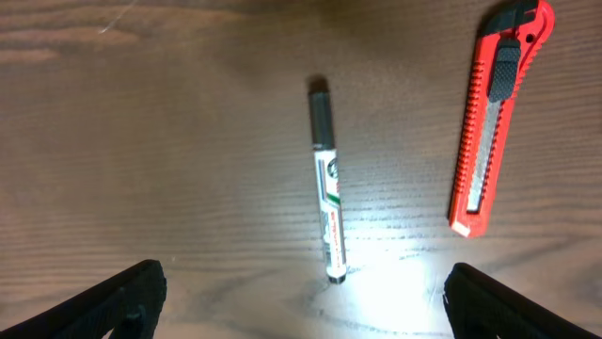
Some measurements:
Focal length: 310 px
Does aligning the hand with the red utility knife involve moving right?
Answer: yes
